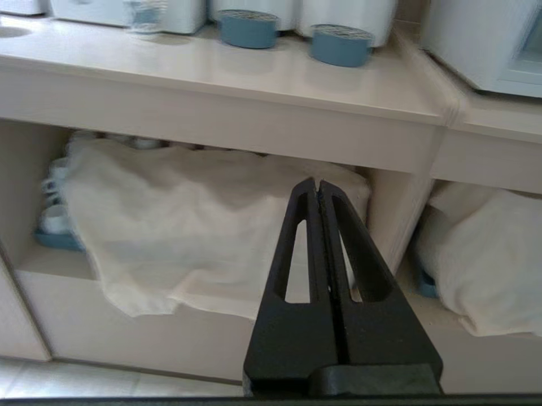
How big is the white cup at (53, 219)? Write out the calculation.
Actual span ≈ 6.9 cm
Edge pixels: (51, 206), (56, 234)
Span in the image = sqrt((56 - 51)^2 + (234 - 206)^2) = 28 px
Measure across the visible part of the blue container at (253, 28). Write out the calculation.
Actual span ≈ 11.3 cm
Edge pixels: (219, 26), (277, 31)
Span in the image = sqrt((277 - 219)^2 + (31 - 26)^2) = 58 px
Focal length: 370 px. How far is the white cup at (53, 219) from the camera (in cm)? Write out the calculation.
Distance = focal length * actual span / span in the image = 370 * 6.9 / 28 = 91.2 cm
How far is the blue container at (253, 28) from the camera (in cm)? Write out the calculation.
Distance = focal length * actual span / span in the image = 370 * 11.3 / 58 = 72.1 cm
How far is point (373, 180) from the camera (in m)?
0.867
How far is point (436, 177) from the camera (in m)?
0.616
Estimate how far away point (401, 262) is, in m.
0.995
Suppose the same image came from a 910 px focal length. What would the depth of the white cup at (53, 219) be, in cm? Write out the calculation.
Distance = focal length * actual span / span in the image = 910 * 6.9 / 28 = 224.2 cm
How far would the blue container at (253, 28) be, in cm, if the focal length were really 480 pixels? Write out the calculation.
Distance = focal length * actual span / span in the image = 480 * 11.3 / 58 = 93.5 cm
